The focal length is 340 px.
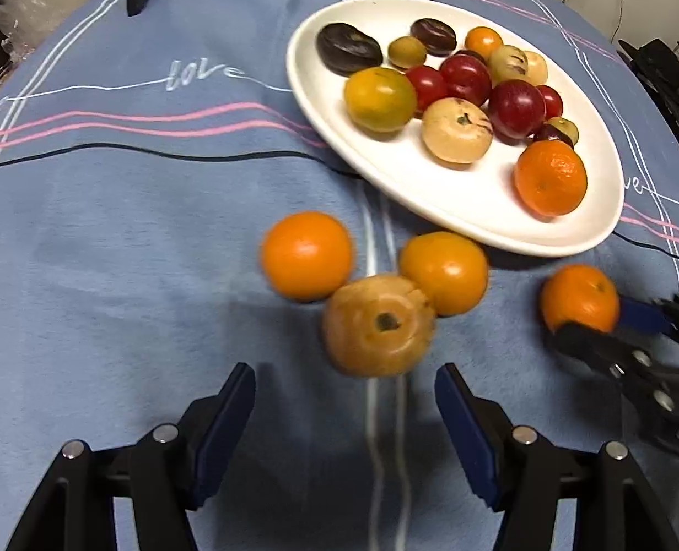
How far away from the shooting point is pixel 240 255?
0.506ft

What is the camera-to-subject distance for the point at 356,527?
11.7 cm

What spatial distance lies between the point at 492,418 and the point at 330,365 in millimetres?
76

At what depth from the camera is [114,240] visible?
148 millimetres

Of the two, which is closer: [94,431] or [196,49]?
[94,431]

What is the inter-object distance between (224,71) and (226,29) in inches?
3.11

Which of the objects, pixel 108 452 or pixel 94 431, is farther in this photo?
pixel 94 431

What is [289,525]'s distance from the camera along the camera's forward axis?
0.374 feet

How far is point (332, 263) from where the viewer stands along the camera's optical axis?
133mm

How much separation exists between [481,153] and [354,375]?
13.6 cm

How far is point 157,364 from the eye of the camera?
13.2 cm

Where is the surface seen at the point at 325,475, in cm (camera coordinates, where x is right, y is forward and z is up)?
(-0.6, 12.5, -8.4)

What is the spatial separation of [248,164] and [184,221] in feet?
0.151

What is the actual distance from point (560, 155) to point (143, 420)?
0.247m

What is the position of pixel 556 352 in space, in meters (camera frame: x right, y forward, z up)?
(0.122, 0.159, -0.043)

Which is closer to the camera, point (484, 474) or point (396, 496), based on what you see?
point (484, 474)

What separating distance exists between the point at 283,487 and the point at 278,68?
250 mm

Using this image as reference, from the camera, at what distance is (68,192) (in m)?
0.151

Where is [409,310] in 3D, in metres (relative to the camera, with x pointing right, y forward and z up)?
(0.027, 0.130, -0.014)

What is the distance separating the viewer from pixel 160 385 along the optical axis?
0.129 m

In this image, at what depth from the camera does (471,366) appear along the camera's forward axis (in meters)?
0.152

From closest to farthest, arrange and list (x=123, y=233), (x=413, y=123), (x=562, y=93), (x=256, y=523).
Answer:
(x=256, y=523) → (x=123, y=233) → (x=413, y=123) → (x=562, y=93)

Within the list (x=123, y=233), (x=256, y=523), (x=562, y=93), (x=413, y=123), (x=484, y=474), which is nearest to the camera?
(x=484, y=474)
